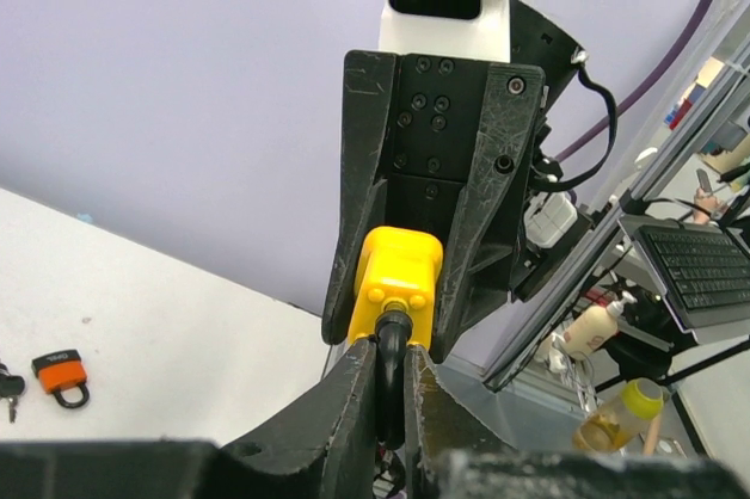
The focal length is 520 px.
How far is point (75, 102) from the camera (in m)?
0.739
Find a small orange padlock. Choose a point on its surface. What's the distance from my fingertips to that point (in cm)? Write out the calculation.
Where the fingertips would meet: pixel (391, 352), depth ≈ 14.9 cm
Small orange padlock: pixel (59, 369), depth ≈ 58.1 cm
Ahead = object depth − fingertip depth = 58.1 − 14.9 = 43.2 cm
Right of the fingertips ≈ -39.2 cm
Down from the fingertips ≈ 7.0 cm
Distance = √(ahead² + right² + down²) = √(43.2² + (-39.2)² + 7.0²) = 58.8 cm
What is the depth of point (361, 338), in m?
0.147
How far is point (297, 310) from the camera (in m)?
0.857
